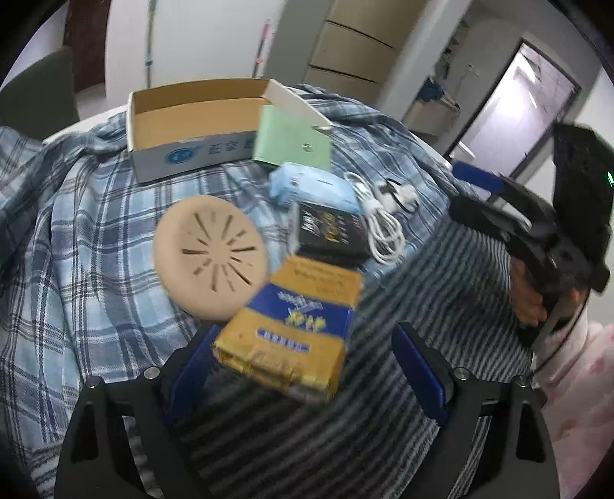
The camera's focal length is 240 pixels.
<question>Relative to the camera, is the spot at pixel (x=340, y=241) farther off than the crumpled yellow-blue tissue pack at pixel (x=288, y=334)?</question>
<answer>Yes.</answer>
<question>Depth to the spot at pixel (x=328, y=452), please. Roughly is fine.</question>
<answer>88 millimeters.</answer>
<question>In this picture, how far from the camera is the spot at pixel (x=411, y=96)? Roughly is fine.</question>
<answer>1303 millimeters.</answer>
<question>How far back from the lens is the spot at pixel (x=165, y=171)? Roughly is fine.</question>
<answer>185 millimeters.</answer>
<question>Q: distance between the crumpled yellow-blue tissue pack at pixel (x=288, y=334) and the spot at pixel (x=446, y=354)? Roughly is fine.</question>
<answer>137 millimeters.</answer>
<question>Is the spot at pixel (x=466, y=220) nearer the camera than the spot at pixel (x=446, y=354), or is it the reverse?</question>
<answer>The spot at pixel (x=466, y=220).</answer>
